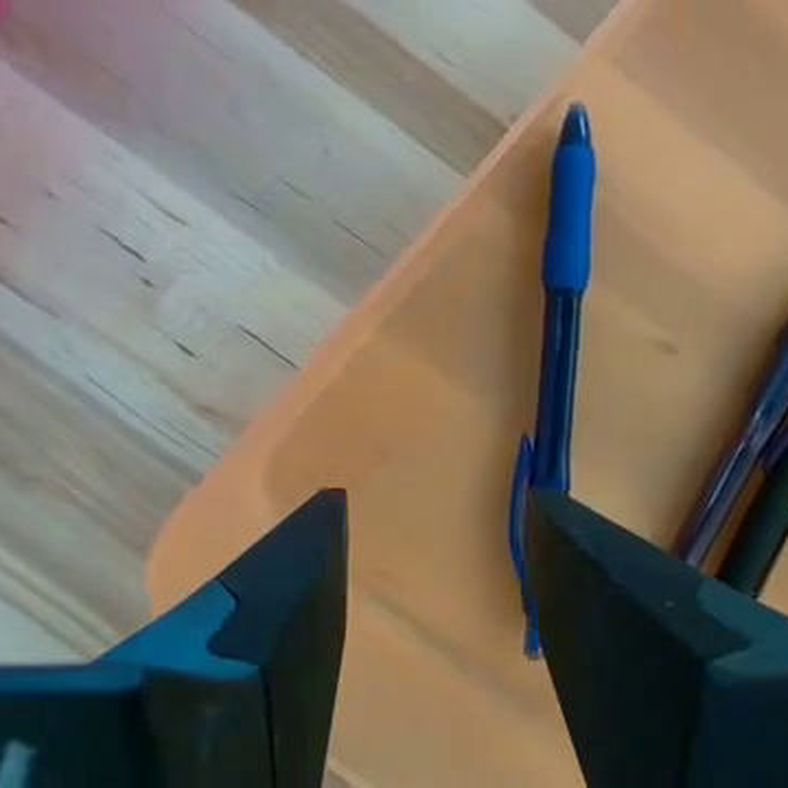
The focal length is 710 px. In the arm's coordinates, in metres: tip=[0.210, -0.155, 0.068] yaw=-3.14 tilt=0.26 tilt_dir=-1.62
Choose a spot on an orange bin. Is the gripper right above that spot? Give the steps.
Orange bin: at (386, 416)
Going straight down, the gripper lands at: (414, 434)
Error right in the picture ≈ -0.007 m
Error up in the picture ≈ 0.005 m
Picture right, in the arm's axes = (cos(yaw), sin(yaw)) = (cos(-3.14), sin(-3.14)) = (-1.000, -0.002)
Picture up, in the arm's axes = (-sin(yaw), cos(yaw)) = (0.002, -1.000)
Move = error right * picture right + error up * picture up = -0.007 * (-1.000, -0.002) + 0.005 * (0.002, -1.000) = (0.007, -0.005) m
Target = tip + move = (0.210, -0.155) + (0.007, -0.005) = (0.217, -0.160) m
Distance to move = sqrt(0.007^2 + (-0.005)^2) = 0.009 m
Lined up (within 0.02 m)? 0.009 < 0.02, so yes
